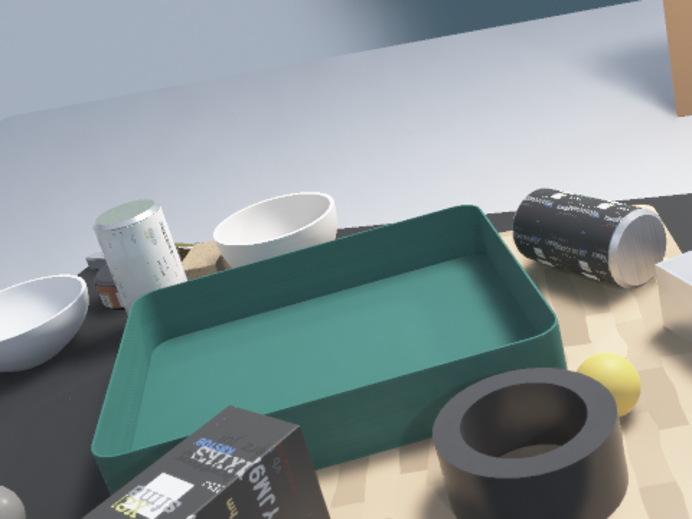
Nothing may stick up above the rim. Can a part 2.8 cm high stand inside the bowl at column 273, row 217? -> yes
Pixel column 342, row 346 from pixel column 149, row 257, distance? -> around 21.7 cm
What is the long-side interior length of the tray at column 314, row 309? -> around 32.9 cm
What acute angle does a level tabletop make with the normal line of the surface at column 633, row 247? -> around 0 degrees
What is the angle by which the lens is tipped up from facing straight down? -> around 68 degrees
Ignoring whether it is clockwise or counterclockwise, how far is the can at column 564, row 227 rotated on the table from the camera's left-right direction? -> around 58 degrees
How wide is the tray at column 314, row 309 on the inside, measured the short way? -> around 27.3 cm
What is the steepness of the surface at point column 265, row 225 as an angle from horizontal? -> around 73 degrees
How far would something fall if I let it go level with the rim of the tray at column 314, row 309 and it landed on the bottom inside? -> around 5.2 cm
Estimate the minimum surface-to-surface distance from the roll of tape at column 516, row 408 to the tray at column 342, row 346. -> around 2.2 cm
